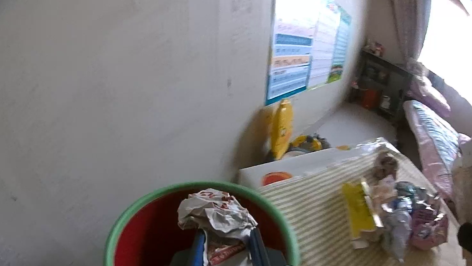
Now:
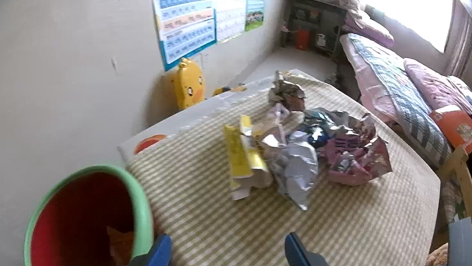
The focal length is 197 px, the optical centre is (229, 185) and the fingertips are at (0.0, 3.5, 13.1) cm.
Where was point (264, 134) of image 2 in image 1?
[384, 200]
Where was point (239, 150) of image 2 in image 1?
[362, 208]
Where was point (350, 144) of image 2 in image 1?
[426, 217]
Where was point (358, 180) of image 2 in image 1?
[428, 246]
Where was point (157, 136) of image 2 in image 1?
[282, 173]
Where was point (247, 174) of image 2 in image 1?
[369, 229]
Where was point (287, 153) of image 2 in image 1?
[395, 218]
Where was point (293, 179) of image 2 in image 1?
[398, 239]
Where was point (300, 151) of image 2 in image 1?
[403, 218]
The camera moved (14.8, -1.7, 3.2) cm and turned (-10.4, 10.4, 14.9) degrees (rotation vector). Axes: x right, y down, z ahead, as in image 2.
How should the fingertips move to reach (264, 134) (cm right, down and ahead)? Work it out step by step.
Same point in image 1: (384, 200)
Lens distortion: too large to triangulate
Depth by eye ≈ 24.1 cm
Right of the camera ≈ 4.5 cm
Down from the camera ≈ -6.4 cm
From the fingertips = (right, down, depth) - fingertips = (4.5, -6.4, 24.1) - (0.0, 3.5, 13.1) = (4.5, -9.9, 11.0) cm
Is that point where the fingertips would close? no
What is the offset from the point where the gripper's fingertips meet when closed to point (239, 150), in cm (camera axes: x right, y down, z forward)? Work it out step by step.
Same point in image 1: (362, 208)
Lens distortion: too large to triangulate
Depth by eye ≈ 26.5 cm
Right of the camera = (x - centre x) × depth / focal length = (239 - 229) × 26.5 / 197 = 1.3 cm
Down from the camera = (y - centre y) × depth / focal length = (150 - 185) × 26.5 / 197 = -4.7 cm
From the fingertips = (right, down, depth) - fingertips = (1.3, -4.7, 26.5) - (0.0, 3.5, 13.1) = (1.3, -8.2, 13.4) cm
Is that point where the fingertips would close? no
